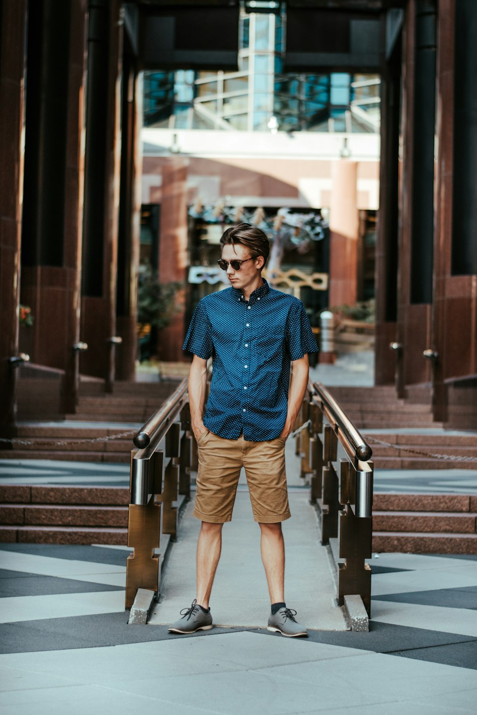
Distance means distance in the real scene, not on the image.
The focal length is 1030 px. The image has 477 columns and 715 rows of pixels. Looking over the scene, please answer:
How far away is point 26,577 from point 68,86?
10.9 meters

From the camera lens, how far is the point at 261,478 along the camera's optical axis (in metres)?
4.82

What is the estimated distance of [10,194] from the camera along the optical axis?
11.4 metres

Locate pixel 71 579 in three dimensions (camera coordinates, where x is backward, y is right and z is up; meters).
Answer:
(-5.98, -0.97, -1.29)

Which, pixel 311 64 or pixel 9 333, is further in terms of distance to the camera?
pixel 311 64

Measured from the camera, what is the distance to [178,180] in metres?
43.1

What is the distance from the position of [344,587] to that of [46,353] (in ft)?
34.0

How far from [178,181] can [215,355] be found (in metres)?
39.0

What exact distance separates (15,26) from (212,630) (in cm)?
874

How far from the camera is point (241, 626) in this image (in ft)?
16.2

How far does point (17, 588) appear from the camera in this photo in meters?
5.66

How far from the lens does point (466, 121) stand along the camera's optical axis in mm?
14468

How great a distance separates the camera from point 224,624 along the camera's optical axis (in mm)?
4960

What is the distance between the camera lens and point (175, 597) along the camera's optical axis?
5.48 metres

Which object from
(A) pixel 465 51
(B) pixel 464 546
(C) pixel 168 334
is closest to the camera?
(B) pixel 464 546

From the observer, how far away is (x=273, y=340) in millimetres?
4828

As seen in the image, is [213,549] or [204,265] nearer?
[213,549]

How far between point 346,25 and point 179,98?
24.2 meters

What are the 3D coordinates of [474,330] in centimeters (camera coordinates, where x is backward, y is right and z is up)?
(-1436, 330, 37)

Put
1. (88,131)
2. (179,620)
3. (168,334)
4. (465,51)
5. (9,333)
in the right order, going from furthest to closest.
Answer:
(168,334) > (88,131) > (465,51) > (9,333) > (179,620)

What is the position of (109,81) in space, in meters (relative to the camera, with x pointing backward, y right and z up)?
(-19.88, -2.49, 5.35)

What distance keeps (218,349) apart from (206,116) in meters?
42.1

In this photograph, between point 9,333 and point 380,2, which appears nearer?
point 9,333
